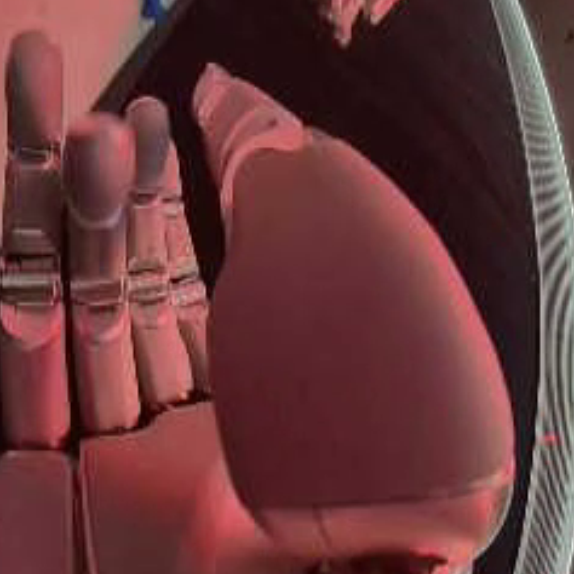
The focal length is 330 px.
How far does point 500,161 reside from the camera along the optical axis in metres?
1.586

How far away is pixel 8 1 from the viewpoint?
0.093 meters

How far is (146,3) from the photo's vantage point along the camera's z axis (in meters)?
0.251

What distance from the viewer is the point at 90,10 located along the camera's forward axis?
174mm
